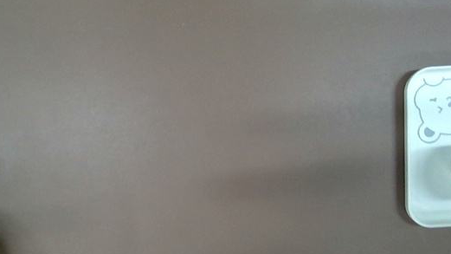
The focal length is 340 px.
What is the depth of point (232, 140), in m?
0.474
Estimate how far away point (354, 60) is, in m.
0.464
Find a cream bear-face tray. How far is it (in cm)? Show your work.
Pixel: (433, 90)
Edges: (432, 67), (432, 226)
Apparent span = 226 − 67 = 159 px
Real span ≈ 22.2 cm
Distance from the camera = focal length × real span ÷ apparent span = 340 × 22.2 ÷ 159 = 47.5 cm
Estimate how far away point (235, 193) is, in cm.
47.9
